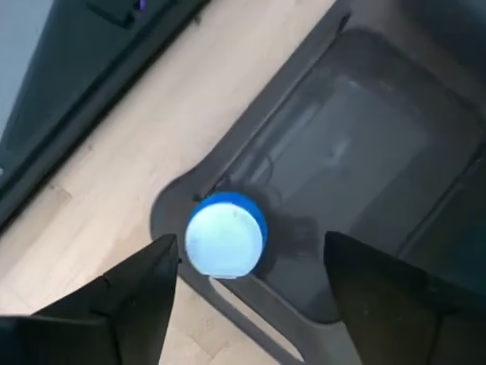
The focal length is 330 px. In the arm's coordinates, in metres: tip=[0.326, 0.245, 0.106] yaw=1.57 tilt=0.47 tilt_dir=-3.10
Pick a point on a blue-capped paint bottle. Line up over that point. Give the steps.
Blue-capped paint bottle: pixel (226, 235)
Where the gripper would land: (248, 242)
Error right in the picture ≈ -0.008 m
Error up in the picture ≈ 0.002 m
Picture right, in the arm's axes = (cos(yaw), sin(yaw)) = (cos(1.57), sin(1.57)) = (0.001, 1.000)
Picture up, in the arm's axes = (-sin(yaw), cos(yaw)) = (-1.000, 0.001)
Move = error right * picture right + error up * picture up = -0.008 * (0.001, 1.000) + 0.002 * (-1.000, 0.001) = (-0.002, -0.008) m
New position = tip + move = (0.326, 0.245) + (-0.002, -0.008) = (0.324, 0.237) m
Length of the move = sqrt((-0.002)^2 + (-0.008)^2) = 0.008 m
Lined up before moving (within 0.02 m)? 0.008 < 0.02, so yes
